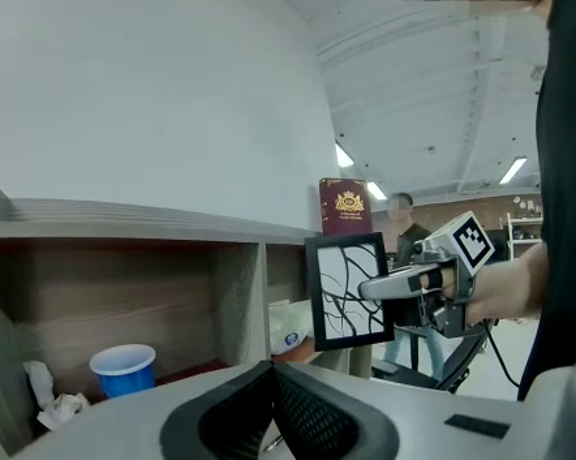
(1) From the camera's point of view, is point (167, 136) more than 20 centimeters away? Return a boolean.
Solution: true
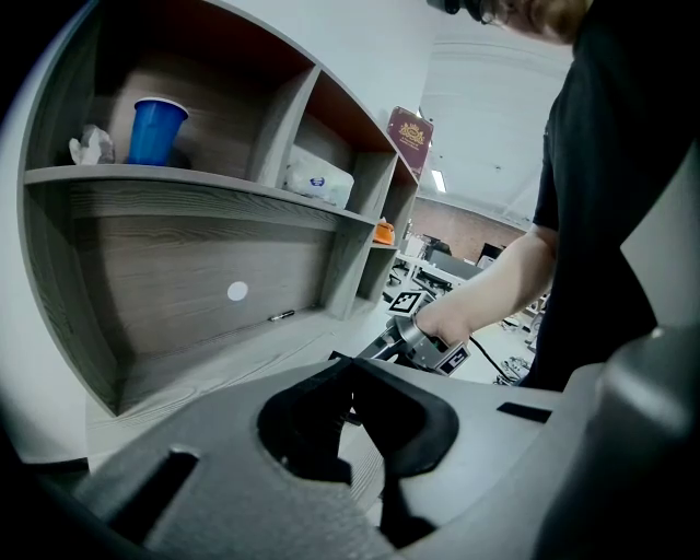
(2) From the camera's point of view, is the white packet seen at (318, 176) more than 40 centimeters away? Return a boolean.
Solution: false
